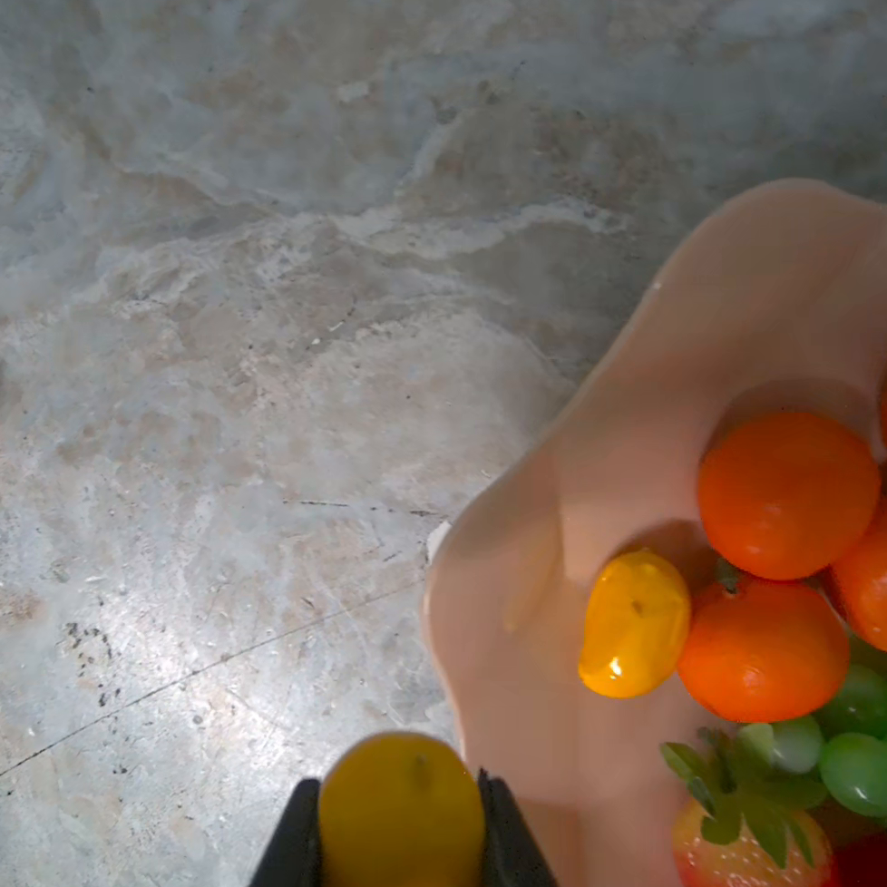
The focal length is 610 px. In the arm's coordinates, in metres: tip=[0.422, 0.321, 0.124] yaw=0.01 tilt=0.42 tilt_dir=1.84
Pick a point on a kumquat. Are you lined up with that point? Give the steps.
Kumquat: at (398, 861)
Going straight down, the gripper lands at: (391, 812)
Gap right in the image ≈ 0.003 m
Gap up in the image ≈ 0.005 m, after correcting for the viewing angle (in raw pixels, the point is below the landing spot)
Image right, in the arm's axes = (cos(yaw), sin(yaw)) = (cos(0.01), sin(0.01)) = (1.000, 0.010)
Image up, in the arm's axes = (-sin(yaw), cos(yaw)) = (-0.010, 1.000)
Move = gap right × image right + gap up × image up = 0.003 × (1.000, 0.010) + 0.005 × (-0.010, 1.000) = (0.003, 0.005) m
Goal = tip + move = (0.422, 0.321) + (0.003, 0.005) = (0.425, 0.326) m
Distance to move = √(0.003² + 0.005²) = 0.006 m
Lined up (within 0.02 m)? 0.006 < 0.02, so yes
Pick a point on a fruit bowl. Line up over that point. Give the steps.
Fruit bowl: at (765, 246)
Going straight down, the gripper lands at: (391, 812)
Gap right in the image ≈ 0.076 m
Gap up in the image ≈ 0.091 m
Image right, in the arm's axes = (cos(yaw), sin(yaw)) = (cos(0.01), sin(0.01)) = (1.000, 0.010)
Image up, in the arm's axes = (-sin(yaw), cos(yaw)) = (-0.010, 1.000)
Move = gap right × image right + gap up × image up = 0.076 × (1.000, 0.010) + 0.091 × (-0.010, 1.000) = (0.075, 0.092) m
Goal = tip + move = (0.422, 0.321) + (0.075, 0.092) = (0.497, 0.413) m
Distance to move = √(0.075² + 0.092²) = 0.119 m
Lined up already (within 0.02 m)? 0.119 ≥ 0.02, so no
